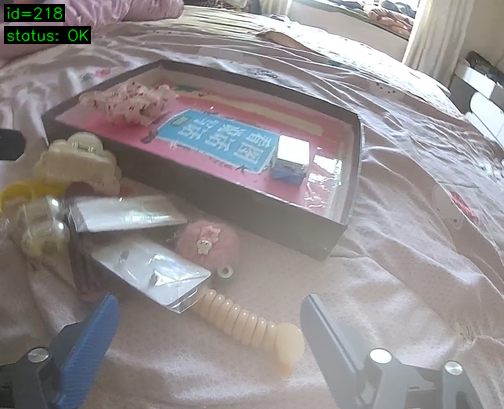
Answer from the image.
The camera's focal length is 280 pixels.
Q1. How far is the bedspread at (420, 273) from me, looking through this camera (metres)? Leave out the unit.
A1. 0.198

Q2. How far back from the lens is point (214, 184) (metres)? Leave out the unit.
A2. 0.195

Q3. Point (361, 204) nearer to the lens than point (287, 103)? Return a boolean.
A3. true

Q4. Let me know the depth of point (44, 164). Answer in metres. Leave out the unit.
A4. 0.172

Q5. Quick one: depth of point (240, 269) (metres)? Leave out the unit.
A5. 0.184

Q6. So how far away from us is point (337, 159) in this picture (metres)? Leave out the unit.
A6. 0.317

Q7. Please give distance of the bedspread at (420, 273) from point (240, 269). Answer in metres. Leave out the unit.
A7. 0.148

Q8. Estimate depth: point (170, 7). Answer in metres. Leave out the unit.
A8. 1.010

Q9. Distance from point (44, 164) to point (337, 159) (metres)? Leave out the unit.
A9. 0.295

